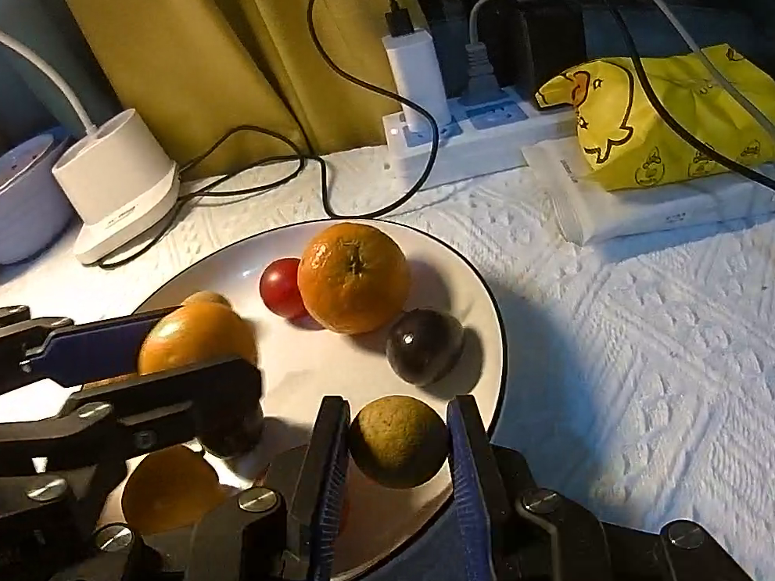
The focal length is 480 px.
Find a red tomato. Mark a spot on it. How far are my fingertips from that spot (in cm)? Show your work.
Where the fingertips would meet: at (400, 416), depth ≈ 12.9 cm
Red tomato: at (278, 285), depth ≈ 20.6 cm
Ahead = object depth - fingertip depth = 20.6 - 12.9 = 7.7 cm
Right of the fingertips ≈ -5.2 cm
Down from the fingertips ≈ -3.6 cm
Distance = sqrt(ahead^2 + right^2 + down^2) = sqrt(7.7^2 + (-5.2)^2 + (-3.6)^2) = 10.0 cm
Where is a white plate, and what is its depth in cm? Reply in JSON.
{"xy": [309, 363], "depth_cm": 19.6}
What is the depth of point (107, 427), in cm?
8.6
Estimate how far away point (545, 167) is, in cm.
24.4
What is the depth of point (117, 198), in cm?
34.1
